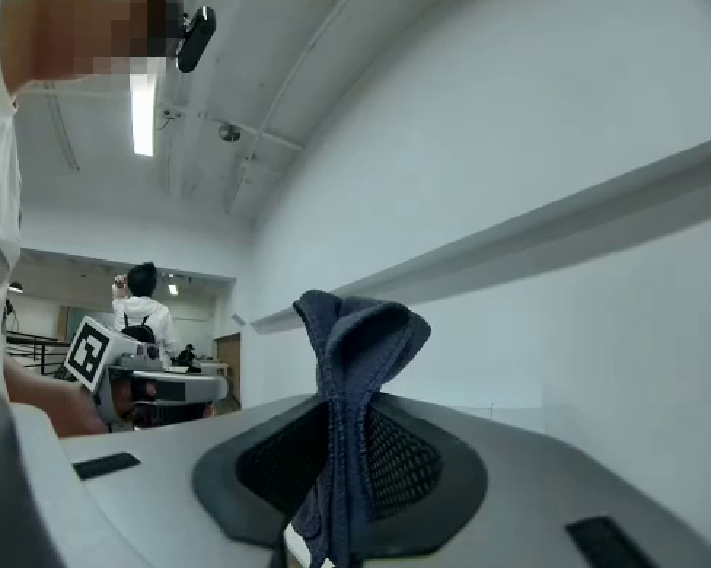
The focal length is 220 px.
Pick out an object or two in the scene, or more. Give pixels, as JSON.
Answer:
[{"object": "cloth", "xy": [351, 398]}]

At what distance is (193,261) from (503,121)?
331.7 cm

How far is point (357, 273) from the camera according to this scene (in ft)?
3.695

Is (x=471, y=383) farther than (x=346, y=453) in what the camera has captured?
Yes

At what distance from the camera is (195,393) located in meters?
0.170

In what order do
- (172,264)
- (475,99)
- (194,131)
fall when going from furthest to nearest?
(172,264)
(194,131)
(475,99)

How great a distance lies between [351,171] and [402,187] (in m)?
0.490

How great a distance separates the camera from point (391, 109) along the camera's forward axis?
1.066 m

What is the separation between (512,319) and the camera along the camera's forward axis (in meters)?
0.683

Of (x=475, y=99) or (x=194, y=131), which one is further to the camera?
(x=194, y=131)

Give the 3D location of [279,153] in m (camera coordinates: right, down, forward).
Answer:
(-0.813, -1.409, 2.094)

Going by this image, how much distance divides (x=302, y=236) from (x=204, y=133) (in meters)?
1.688

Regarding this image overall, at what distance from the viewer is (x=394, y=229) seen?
0.969m

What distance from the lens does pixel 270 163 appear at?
2.207 metres

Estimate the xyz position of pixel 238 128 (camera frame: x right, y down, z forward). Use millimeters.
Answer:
(-1012, -1363, 1546)

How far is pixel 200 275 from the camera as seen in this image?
2622 mm

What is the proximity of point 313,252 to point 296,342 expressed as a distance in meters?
0.897

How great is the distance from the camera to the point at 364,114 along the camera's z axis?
1.261 metres
